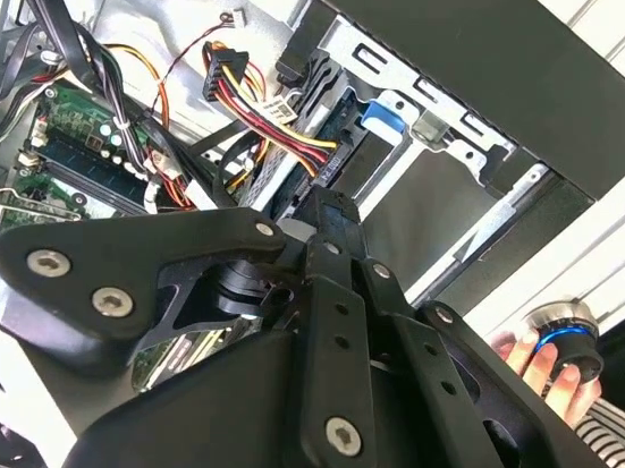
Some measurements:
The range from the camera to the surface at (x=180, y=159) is 28 cm.
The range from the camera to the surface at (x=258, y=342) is 8 cm.
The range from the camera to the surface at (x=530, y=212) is 18 cm.
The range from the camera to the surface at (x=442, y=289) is 20 cm.
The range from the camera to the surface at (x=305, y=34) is 15 cm.
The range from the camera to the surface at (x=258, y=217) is 12 cm.
